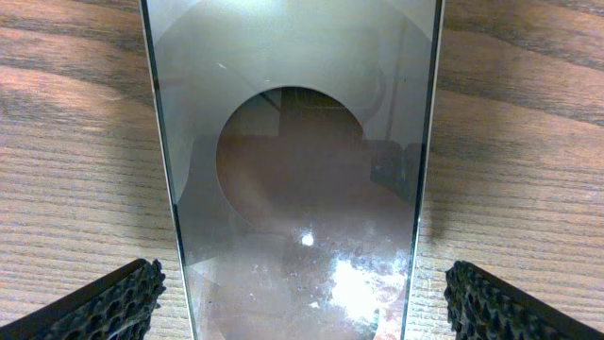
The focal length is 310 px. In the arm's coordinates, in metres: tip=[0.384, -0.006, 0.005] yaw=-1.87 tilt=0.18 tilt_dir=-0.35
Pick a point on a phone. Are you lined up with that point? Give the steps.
Phone: pixel (297, 189)
Spot straight below the gripper: (301, 265)
Gap right in the image ≈ -0.001 m
Gap up in the image ≈ 0.027 m
Image right, in the arm's axes = (cos(yaw), sin(yaw)) = (cos(-1.87), sin(-1.87)) = (-0.295, -0.956)
Image up, in the arm's axes = (-sin(yaw), cos(yaw)) = (0.956, -0.295)
Move = gap right × image right + gap up × image up = -0.001 × (-0.295, -0.956) + 0.027 × (0.956, -0.295) = (0.026, -0.007) m
Goal = tip + move = (0.384, -0.006) + (0.026, -0.007) = (0.410, -0.013) m
Distance to move = √(0.026² + (-0.007)²) = 0.027 m
Lined up (within 0.02 m)? 0.027 ≥ 0.02, so no
